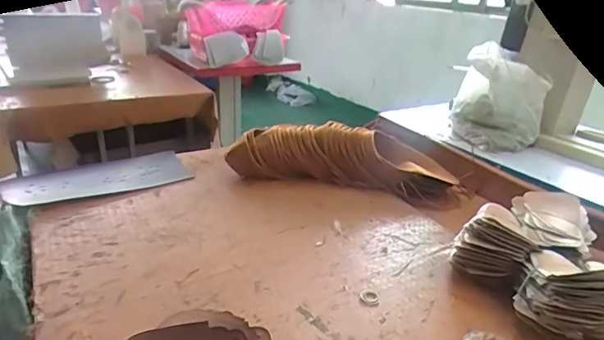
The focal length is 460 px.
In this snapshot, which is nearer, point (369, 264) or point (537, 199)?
point (369, 264)

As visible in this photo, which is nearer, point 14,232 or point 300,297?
point 300,297

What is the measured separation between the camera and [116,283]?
677mm

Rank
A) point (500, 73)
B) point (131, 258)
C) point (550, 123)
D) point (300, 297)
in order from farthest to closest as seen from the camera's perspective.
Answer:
1. point (550, 123)
2. point (500, 73)
3. point (131, 258)
4. point (300, 297)

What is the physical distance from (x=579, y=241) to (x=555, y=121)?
54.3 cm

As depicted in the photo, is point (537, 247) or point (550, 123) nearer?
point (537, 247)

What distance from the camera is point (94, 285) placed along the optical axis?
2.173ft

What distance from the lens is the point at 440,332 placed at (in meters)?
0.618

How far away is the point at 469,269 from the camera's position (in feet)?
2.369

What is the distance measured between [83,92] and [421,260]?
1.248 m

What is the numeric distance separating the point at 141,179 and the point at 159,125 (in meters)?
0.741

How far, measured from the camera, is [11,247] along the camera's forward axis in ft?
2.525

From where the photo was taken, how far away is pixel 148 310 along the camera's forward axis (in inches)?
24.85

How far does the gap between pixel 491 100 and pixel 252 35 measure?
1.257 m

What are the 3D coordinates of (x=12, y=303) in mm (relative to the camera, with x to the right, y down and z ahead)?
(-430, 198, 683)

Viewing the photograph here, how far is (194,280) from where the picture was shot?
0.692 m

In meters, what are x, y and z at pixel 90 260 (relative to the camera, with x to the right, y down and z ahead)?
(-0.330, 0.142, 0.718)

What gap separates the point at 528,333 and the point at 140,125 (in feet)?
4.607

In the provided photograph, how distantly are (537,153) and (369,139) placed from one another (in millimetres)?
424

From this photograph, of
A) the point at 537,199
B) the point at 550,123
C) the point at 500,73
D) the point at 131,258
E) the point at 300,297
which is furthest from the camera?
the point at 550,123

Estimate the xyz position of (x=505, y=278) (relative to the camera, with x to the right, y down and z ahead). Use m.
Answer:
(0.310, 0.165, 0.698)

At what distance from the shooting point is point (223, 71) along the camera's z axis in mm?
1966

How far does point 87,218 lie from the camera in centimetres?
83.9
